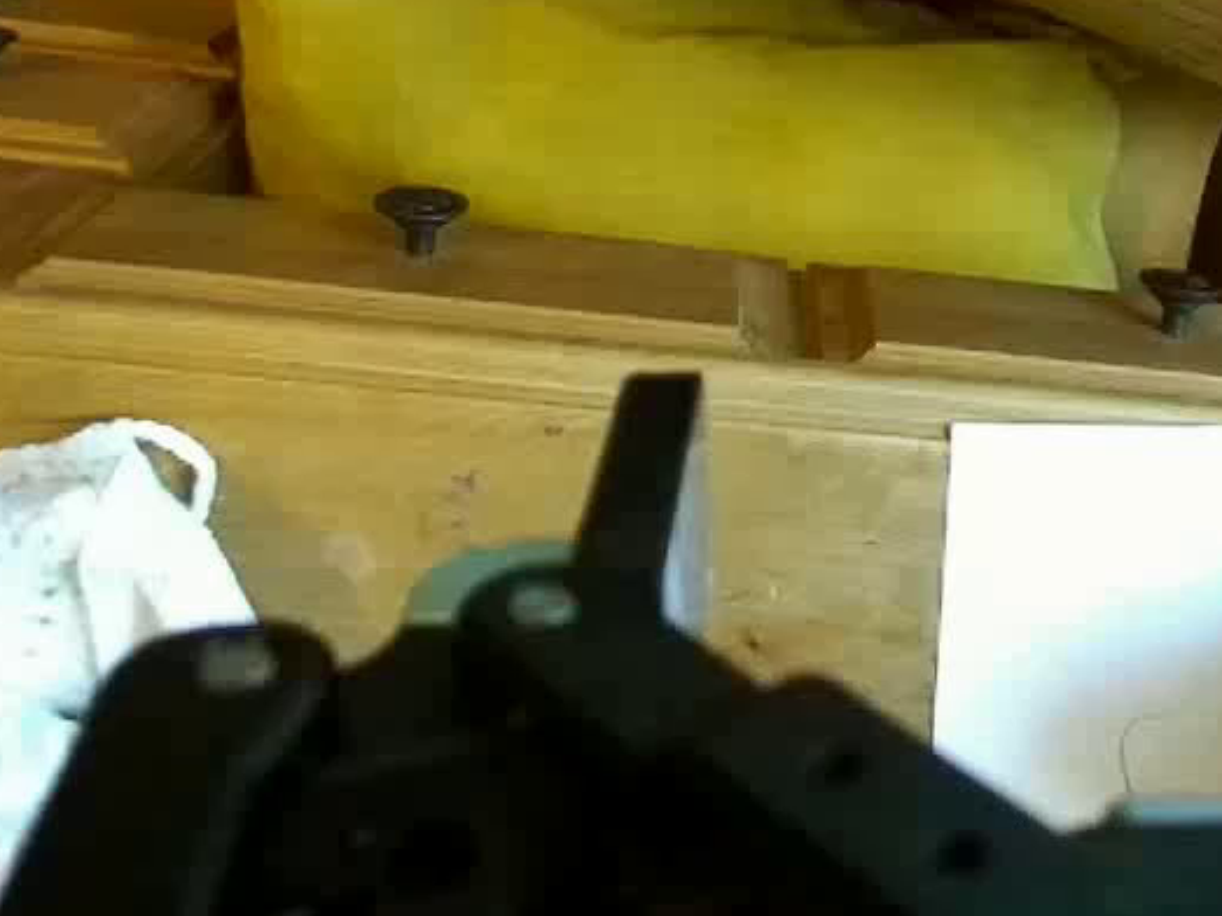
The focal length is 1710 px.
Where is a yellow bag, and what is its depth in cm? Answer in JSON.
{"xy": [568, 57], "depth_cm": 72.2}
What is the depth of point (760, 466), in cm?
51.5
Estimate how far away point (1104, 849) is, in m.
0.083
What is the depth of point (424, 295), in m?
0.538
